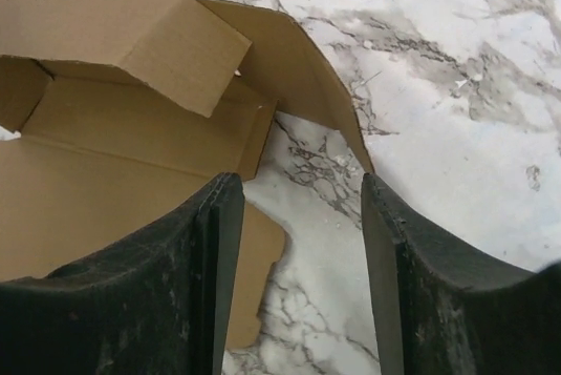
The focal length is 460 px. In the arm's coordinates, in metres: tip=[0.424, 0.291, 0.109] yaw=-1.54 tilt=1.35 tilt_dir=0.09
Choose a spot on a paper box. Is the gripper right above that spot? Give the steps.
Paper box: pixel (34, 51)
Where the gripper would land: (353, 242)
Gap right in the image ≈ -0.117 m
Gap up in the image ≈ 0.066 m
Image right, in the arm's axes = (cos(yaw), sin(yaw)) = (cos(-1.54), sin(-1.54)) = (0.031, -1.000)
Image up, in the arm's axes = (-sin(yaw), cos(yaw)) = (1.000, 0.031)
Move = gap right × image right + gap up × image up = -0.117 × (0.031, -1.000) + 0.066 × (1.000, 0.031) = (0.062, 0.119) m
Target = tip + move = (0.424, 0.291) + (0.062, 0.119) = (0.486, 0.410) m
Length of the move = √(0.062² + 0.119²) = 0.134 m
Lined up (within 0.02 m)? 0.134 ≥ 0.02, so no
